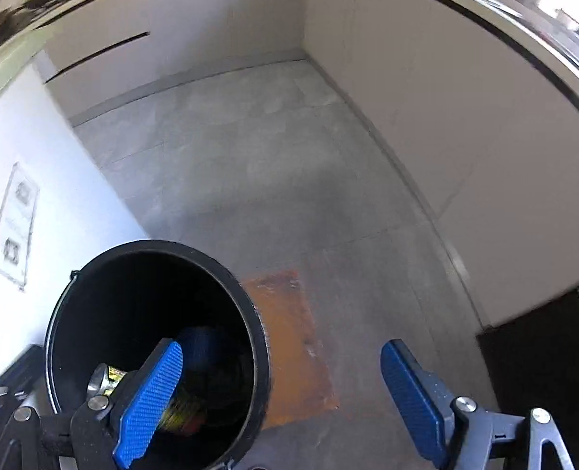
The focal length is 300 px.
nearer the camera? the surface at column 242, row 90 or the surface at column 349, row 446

Looks like the surface at column 349, row 446.

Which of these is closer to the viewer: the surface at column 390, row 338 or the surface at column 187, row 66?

The surface at column 390, row 338 is in front.

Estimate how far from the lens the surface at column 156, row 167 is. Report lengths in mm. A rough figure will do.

Around 1174 mm.

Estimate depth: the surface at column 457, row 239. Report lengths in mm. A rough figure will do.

The camera is 858 mm from the surface at column 457, row 239.

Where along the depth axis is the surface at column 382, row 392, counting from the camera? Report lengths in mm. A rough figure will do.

The surface at column 382, row 392 sits about 756 mm away.

